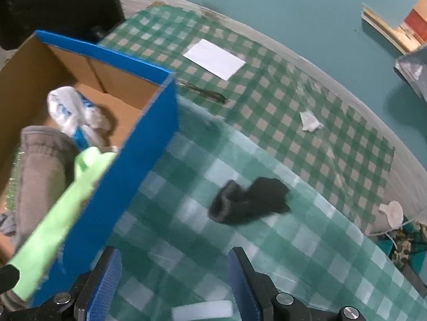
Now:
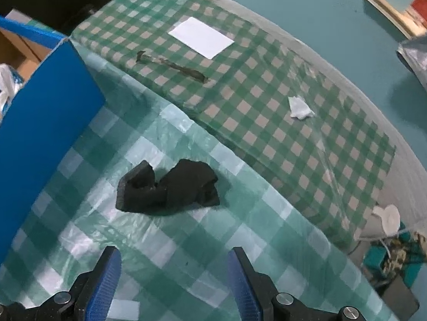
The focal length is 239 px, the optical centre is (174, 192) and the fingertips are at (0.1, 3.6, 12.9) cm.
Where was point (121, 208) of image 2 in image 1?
[221, 221]
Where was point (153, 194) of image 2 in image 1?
[245, 206]
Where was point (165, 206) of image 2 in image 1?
[252, 216]
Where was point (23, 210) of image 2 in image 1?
[105, 232]
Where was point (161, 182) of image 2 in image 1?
[245, 196]
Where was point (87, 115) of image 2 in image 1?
[164, 140]
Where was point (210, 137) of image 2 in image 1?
[272, 158]
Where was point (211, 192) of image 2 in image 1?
[283, 201]
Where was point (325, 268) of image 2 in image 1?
[360, 253]
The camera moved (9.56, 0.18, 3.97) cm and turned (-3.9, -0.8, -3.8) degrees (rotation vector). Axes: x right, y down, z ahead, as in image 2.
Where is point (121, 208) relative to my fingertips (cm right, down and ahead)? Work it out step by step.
In image 1: (221, 221)
Lens distortion: small
Corrected for the turn = (221, 221) rotated by (3.9, 0.8, 3.8) degrees = (223, 208)
Disparity in x = 223 - 121 = 102 px
Pixels from centre = 223 - 174 = 49 px
Depth = (focal length × move right - pixels from centre × move ahead) / disparity = (239 × 9.56 - 49 × 3.97) / 102 = (2284.84 - 194.53) / 102 = 2090.31 / 102 = 20.5 cm
Right of the camera ≈ -4.7 cm
Down from the camera ≈ 1.4 cm
From the fingertips = (right, down, depth) - fingertips = (-4.7, 1.4, 20.5) - (0.1, 3.6, 12.9) = (-4.8, -2.2, 7.6) cm
Between the fingers? no
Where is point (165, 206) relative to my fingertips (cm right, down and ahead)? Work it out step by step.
In image 1: (252, 216)
Lens distortion: small
Corrected for the turn = (252, 216) rotated by (3.9, 0.8, 3.8) degrees = (254, 205)
Disparity in x = 254 - 165 = 89 px
Pixels from centre = 254 - 174 = 80 px
Depth = (focal length × move right - pixels from centre × move ahead) / disparity = (239 × 9.56 - 80 × 3.97) / 89 = (2284.84 - 317.6) / 89 = 1967.24 / 89 = 22.1 cm
Right of the camera = (x - centre x) × depth / focal length = (165 - 174) × 22.1 / 239 = -0.8 cm
Down from the camera = (y - centre y) × depth / focal length = (206 - 192) × 22.1 / 239 = 1.3 cm
From the fingertips = (right, down, depth) - fingertips = (-0.8, 1.3, 22.1) - (0.1, 3.6, 12.9) = (-0.9, -2.3, 9.2) cm
Between the fingers? no
